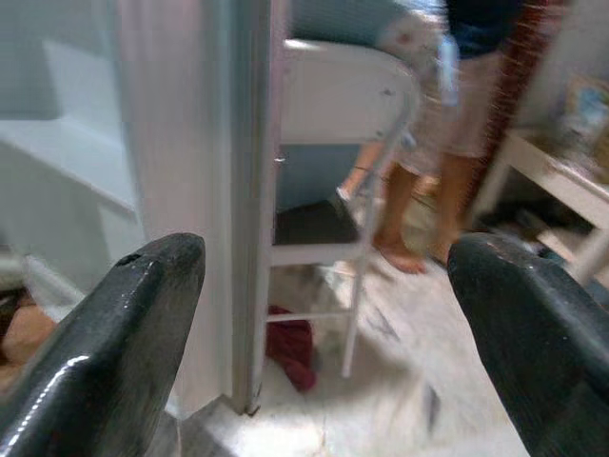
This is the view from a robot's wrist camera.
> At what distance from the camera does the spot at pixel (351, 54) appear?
46.5 centimetres.
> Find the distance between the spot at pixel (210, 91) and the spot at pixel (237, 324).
25.7 centimetres.
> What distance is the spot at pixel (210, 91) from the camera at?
27.2 centimetres.
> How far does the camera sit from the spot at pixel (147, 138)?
26.6 centimetres.
